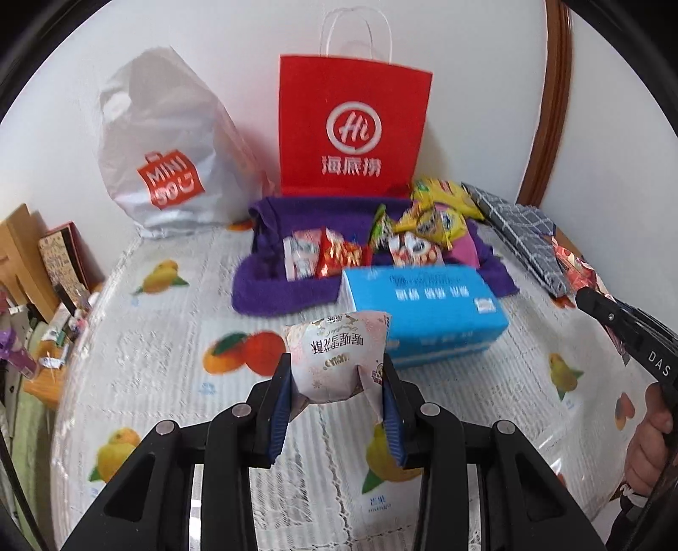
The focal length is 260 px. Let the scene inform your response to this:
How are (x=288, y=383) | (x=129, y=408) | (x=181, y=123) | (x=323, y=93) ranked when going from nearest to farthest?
(x=288, y=383) < (x=129, y=408) < (x=181, y=123) < (x=323, y=93)

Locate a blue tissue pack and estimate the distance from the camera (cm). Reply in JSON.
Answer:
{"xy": [428, 318], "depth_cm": 20.6}

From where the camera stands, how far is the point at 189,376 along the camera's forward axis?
8.22 inches

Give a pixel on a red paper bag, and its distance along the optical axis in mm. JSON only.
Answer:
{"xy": [354, 127], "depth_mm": 336}

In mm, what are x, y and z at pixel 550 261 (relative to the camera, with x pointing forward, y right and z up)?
(371, 414, 63)

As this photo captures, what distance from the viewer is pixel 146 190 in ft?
0.97

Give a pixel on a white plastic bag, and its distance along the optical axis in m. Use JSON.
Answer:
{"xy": [165, 157], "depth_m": 0.264}

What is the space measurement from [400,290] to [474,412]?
137 millimetres

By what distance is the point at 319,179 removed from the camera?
39.4 cm

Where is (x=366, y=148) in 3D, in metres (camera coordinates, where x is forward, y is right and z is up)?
(0.361, 0.049, 0.229)

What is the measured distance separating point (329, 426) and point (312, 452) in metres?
0.03

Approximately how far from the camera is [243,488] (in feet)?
0.16

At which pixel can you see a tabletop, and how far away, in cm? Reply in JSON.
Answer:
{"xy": [140, 352], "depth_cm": 21.6}

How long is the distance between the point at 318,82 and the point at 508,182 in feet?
1.95

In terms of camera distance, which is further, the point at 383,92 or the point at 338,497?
the point at 383,92

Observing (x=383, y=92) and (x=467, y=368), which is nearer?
(x=467, y=368)

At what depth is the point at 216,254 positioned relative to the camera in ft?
1.10

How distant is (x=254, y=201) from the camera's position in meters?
0.39

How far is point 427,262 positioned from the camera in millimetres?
286

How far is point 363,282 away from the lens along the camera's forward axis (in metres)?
0.23

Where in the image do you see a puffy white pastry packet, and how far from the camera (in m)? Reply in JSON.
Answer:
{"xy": [337, 360], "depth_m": 0.102}

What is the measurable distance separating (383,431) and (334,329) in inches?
5.27
